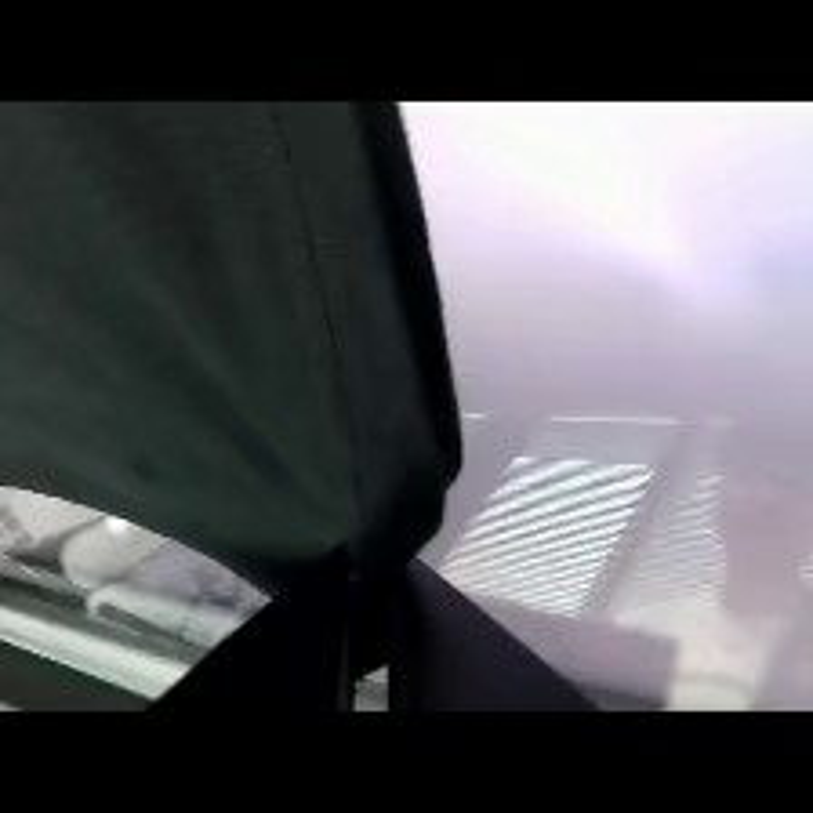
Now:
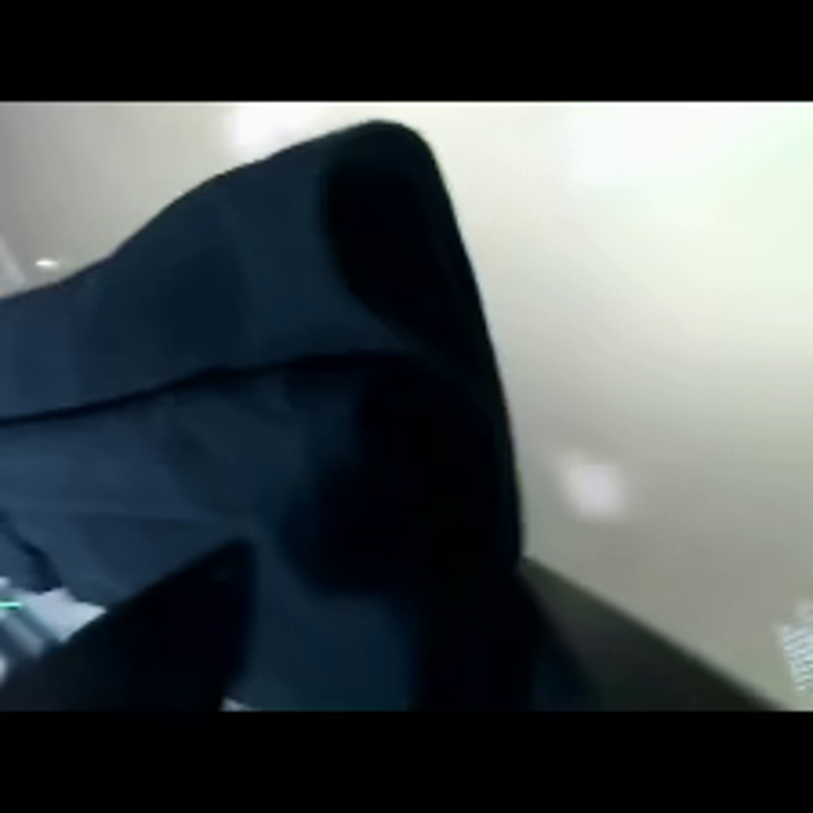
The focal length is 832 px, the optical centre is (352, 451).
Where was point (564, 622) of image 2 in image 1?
on the gripper
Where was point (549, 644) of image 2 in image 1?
on the gripper
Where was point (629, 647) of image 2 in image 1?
on the gripper
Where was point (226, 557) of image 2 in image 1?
on the gripper
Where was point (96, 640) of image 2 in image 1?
on the gripper
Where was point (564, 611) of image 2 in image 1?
on the gripper
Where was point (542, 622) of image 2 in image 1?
on the gripper
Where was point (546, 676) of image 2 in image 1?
on the gripper
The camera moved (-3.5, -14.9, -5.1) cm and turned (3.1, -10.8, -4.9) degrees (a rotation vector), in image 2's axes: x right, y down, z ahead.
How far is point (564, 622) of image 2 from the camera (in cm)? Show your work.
Same point in image 1: it moves with the camera, so can't triangulate
Estimated depth: about 12.6 cm
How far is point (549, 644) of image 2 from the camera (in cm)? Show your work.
Same point in image 1: it moves with the camera, so can't triangulate
Estimated depth: about 12.8 cm
